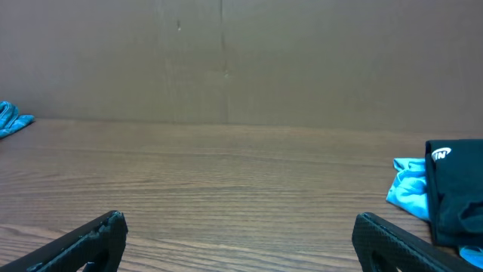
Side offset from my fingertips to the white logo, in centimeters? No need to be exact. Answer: 29 centimeters right to line up with the white logo.
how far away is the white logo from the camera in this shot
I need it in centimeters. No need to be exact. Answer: Depth: 35 centimeters.
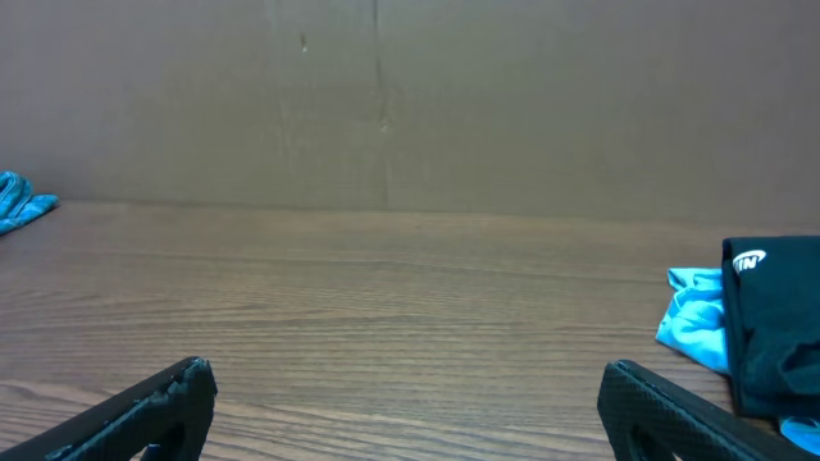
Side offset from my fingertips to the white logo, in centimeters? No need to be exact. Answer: 29 centimeters right to line up with the white logo.
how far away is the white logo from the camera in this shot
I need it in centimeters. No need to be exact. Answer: Depth: 35 centimeters.
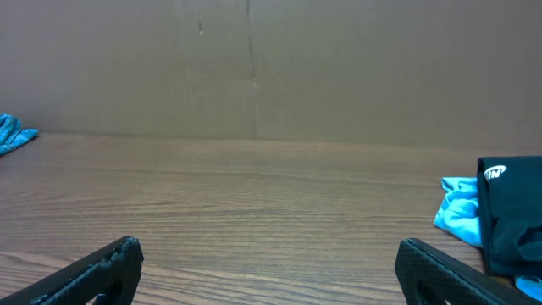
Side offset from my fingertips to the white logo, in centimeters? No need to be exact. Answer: 29 centimeters right to line up with the white logo.
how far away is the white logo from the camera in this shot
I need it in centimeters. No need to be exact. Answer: Depth: 35 centimeters.
